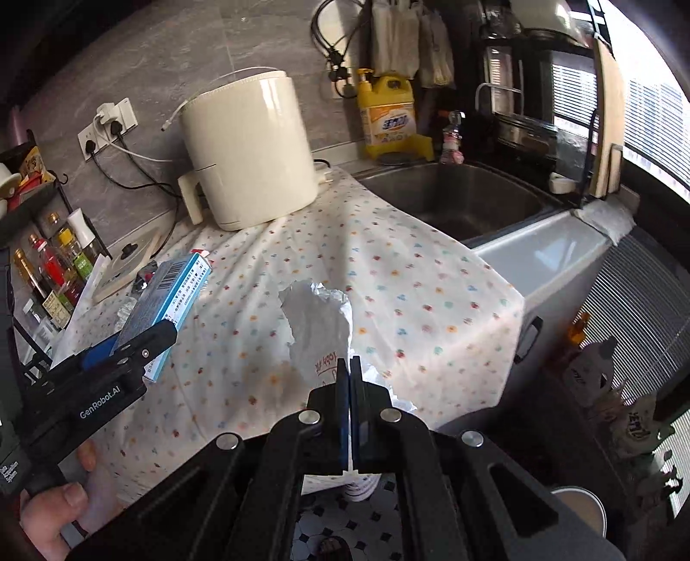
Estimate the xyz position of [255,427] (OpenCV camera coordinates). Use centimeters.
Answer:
(-7.2, 10.6, 18.8)

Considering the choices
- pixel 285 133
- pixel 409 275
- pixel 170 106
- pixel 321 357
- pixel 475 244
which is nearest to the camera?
pixel 321 357

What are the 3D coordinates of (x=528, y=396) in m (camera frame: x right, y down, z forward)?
(0.669, 0.365, 0.740)

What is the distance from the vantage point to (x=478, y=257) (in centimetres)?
26.6

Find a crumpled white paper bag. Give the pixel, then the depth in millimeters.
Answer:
(321, 327), 147 millimeters

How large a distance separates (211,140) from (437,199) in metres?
0.519

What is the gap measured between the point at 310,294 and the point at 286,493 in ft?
0.383

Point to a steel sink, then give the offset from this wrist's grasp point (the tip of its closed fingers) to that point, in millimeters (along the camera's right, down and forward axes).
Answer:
[465,202], offset (289, -259, 429)

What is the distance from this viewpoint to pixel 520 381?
56.8 centimetres

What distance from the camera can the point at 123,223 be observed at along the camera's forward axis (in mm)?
505

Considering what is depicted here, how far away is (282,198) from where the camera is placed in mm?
410

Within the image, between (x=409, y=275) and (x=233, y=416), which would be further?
(x=409, y=275)

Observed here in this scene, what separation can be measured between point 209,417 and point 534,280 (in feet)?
1.181

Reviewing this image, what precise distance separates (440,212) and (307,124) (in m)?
0.401

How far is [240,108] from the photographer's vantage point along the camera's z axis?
29.3 cm

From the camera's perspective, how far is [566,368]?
22.91 inches

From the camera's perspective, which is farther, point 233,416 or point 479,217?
point 479,217

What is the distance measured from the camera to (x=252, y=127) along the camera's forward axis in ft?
1.044

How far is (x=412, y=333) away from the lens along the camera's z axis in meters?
0.222
